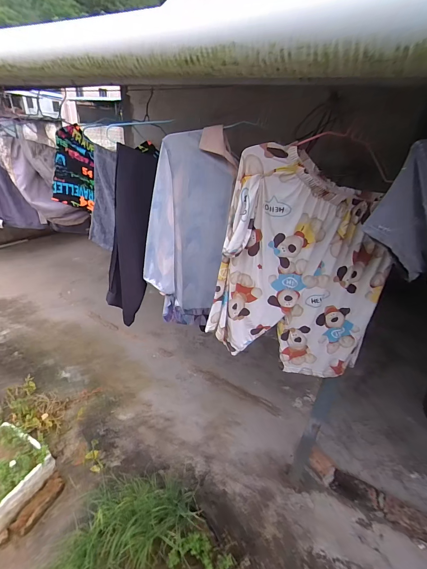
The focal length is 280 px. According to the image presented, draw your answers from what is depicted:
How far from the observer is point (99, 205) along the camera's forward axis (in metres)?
1.021

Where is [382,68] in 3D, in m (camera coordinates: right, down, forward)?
(0.231, -0.296, 0.383)

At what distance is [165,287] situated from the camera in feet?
2.755

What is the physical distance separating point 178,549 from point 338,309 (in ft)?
3.574

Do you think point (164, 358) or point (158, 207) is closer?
point (158, 207)

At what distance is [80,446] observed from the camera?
1.557 m

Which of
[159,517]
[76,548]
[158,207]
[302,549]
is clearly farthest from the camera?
[302,549]

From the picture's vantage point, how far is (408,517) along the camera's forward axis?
132.0 centimetres

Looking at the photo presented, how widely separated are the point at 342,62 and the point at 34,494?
1834 millimetres

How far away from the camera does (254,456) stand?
156.6 centimetres

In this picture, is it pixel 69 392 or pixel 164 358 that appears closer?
pixel 69 392

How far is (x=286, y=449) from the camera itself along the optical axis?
1.726 m

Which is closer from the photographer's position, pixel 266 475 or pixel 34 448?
pixel 34 448

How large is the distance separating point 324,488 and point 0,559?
1.464 metres

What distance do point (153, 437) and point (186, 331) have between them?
3.005 ft

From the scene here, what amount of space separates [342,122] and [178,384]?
1.827m

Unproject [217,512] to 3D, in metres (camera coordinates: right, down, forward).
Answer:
(0.020, 1.089, 1.335)

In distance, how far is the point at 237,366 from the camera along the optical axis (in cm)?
218.7

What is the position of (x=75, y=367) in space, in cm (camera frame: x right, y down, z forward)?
(-104.0, 62.5, 211.3)

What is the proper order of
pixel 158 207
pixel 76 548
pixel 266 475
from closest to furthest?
1. pixel 158 207
2. pixel 76 548
3. pixel 266 475

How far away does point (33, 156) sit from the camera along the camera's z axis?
3.326ft

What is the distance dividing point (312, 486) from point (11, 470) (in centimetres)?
145.3

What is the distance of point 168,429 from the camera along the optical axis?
1.745 m
